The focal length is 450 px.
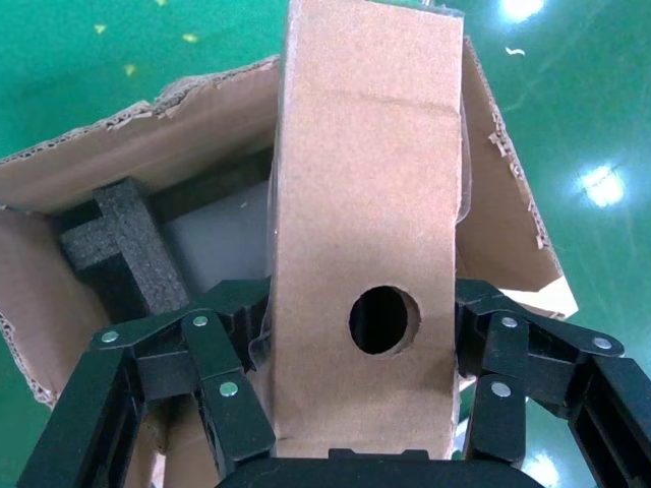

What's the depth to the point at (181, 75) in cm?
49 centimetres

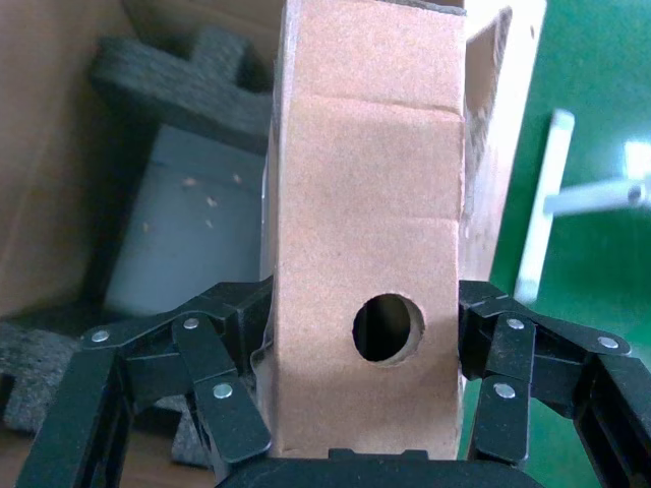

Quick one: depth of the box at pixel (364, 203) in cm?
12 centimetres

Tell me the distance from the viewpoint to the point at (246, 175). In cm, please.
48 centimetres

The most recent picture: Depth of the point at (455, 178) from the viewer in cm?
12 centimetres

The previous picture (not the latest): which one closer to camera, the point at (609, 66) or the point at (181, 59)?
The point at (181, 59)

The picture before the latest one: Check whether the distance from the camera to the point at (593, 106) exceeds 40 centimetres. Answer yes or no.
Yes

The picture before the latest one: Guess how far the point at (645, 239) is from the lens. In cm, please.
62 centimetres

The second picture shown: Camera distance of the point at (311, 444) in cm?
12 centimetres

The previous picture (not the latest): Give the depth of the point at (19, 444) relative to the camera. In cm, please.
46 centimetres

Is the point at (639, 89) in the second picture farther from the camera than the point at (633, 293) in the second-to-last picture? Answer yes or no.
No

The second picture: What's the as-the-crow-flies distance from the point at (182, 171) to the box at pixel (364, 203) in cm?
40 centimetres

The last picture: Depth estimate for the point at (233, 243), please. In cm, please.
48 centimetres

